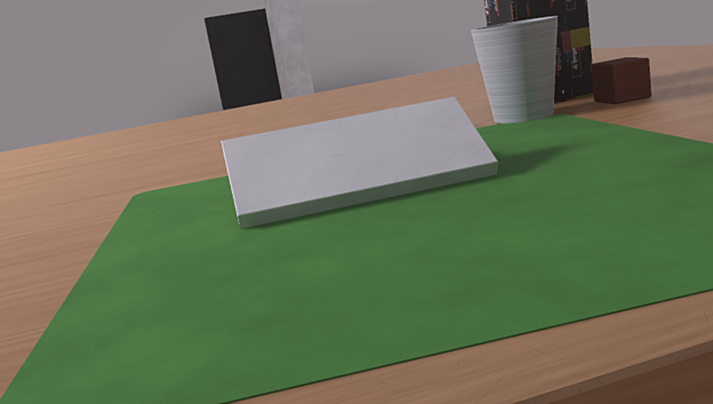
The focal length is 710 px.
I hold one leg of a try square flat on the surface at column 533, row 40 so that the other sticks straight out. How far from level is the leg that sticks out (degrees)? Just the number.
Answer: 8
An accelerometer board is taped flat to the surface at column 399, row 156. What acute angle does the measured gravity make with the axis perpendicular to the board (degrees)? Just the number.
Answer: 30
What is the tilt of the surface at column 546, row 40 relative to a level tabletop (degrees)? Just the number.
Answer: 82
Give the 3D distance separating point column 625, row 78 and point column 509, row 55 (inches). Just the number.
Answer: 4.4
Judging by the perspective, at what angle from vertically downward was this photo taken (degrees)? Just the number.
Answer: 76
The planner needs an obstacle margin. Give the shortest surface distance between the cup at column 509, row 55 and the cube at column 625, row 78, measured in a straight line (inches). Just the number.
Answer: 1.7
